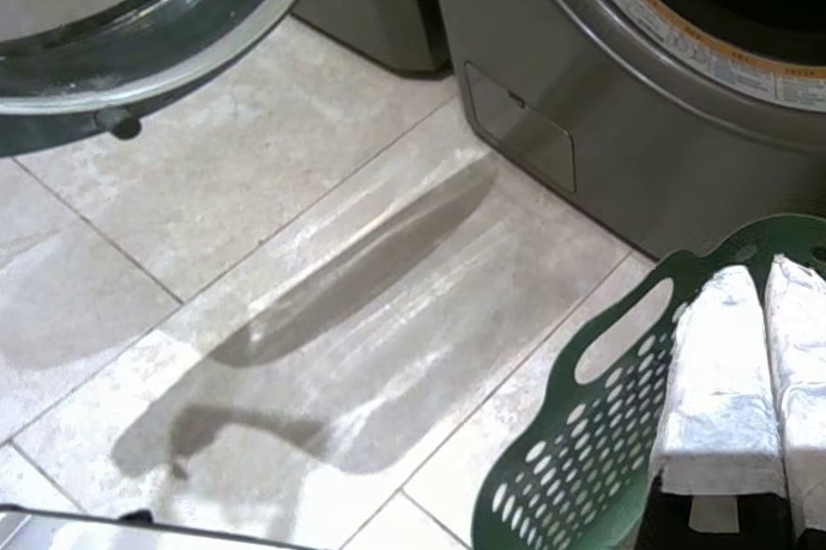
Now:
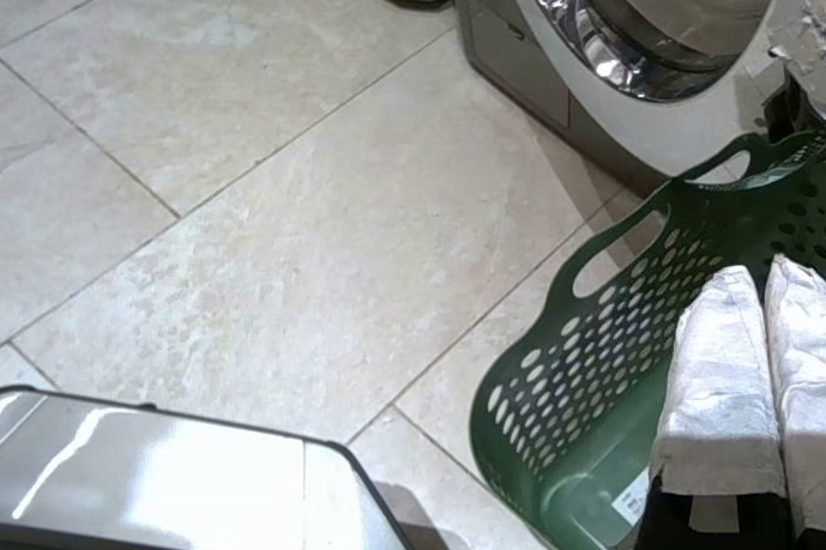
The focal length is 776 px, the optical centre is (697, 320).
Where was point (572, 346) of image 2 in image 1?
[580, 432]
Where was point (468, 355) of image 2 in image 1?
[478, 432]
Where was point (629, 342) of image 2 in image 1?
[643, 418]
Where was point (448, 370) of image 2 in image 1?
[458, 449]
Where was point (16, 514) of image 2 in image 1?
out of view
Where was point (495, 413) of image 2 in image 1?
[501, 512]
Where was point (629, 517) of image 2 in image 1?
out of view
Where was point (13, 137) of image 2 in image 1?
[18, 229]
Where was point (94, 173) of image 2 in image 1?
[97, 261]
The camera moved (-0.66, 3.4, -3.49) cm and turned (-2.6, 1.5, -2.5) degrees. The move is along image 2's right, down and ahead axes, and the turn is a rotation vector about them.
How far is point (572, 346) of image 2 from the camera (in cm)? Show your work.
Match in image 1: (580, 432)
Lens distortion: small
With the camera's turn undone = (580, 432) rotated by (2.6, -1.5, 2.5) degrees = (556, 391)
Parallax in y = 391 - 346 = 45 px
Pixels from centre = 391 - 320 = 71 px
Depth = (focal length · move down - pixels from centre · move ahead) / parallax = (776 · 3.4 - 71 · (-3.49)) / 45 = (2638.4 - (-247.79)) / 45 = 2886.19 / 45 = 64.1 cm
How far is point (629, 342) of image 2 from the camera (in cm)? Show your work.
Match in image 1: (643, 418)
Lens distortion: small
With the camera's turn undone = (643, 418) rotated by (2.6, -1.5, 2.5) degrees = (619, 380)
Parallax in y = 380 - 342 = 38 px
Pixels from centre = 380 - 320 = 60 px
Depth = (focal length · move down - pixels from centre · move ahead) / parallax = (776 · 3.4 - 60 · (-3.49)) / 38 = (2638.4 - (-209.4)) / 38 = 2847.8 / 38 = 74.9 cm
